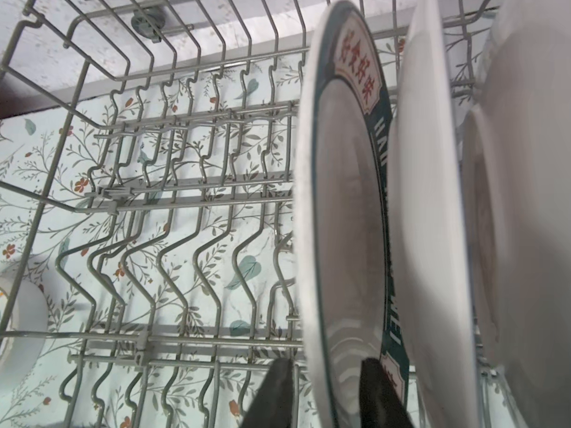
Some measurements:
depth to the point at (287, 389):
84 millimetres
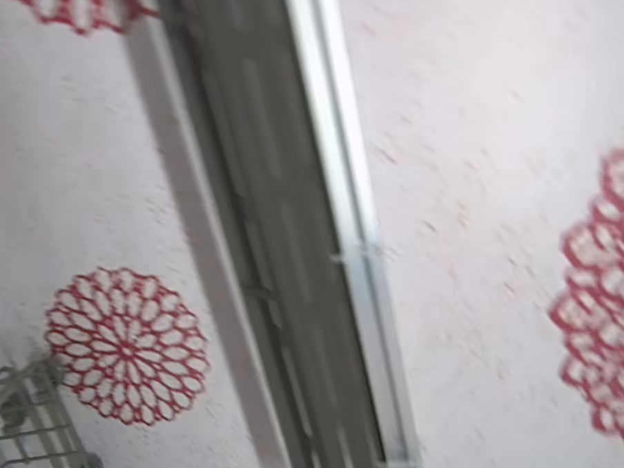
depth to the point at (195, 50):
275 millimetres
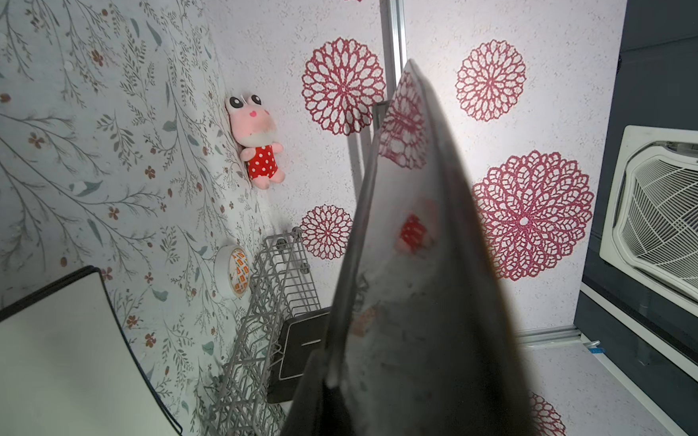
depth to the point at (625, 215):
1876 millimetres
